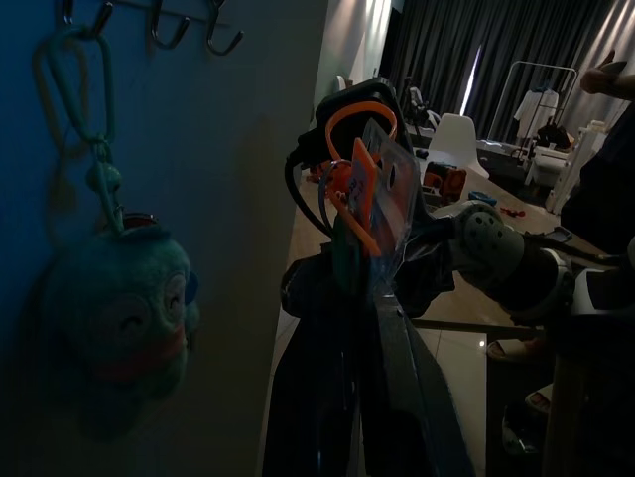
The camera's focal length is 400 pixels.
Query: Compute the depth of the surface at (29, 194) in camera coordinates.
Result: Roughly 15.0 cm from the viewpoint.
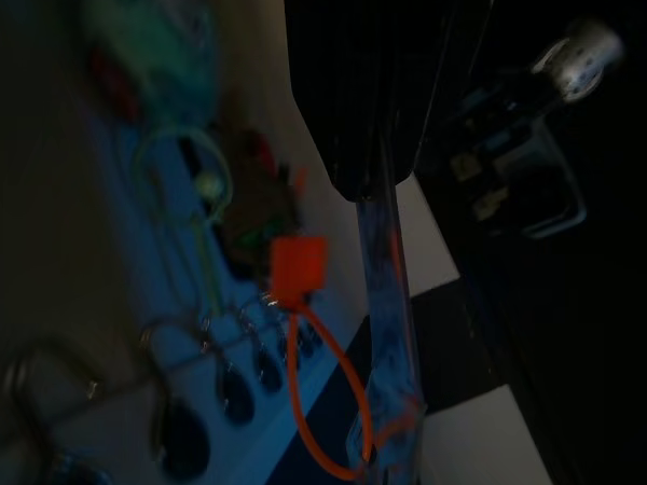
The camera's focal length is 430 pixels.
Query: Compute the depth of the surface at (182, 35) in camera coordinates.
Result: Roughly 15.1 cm from the viewpoint.
